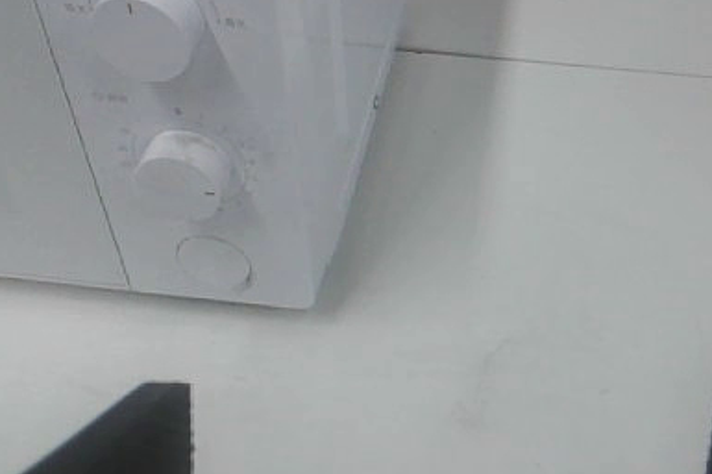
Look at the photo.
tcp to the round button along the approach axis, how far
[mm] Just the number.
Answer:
293
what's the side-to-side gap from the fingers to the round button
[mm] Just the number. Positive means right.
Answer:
-105
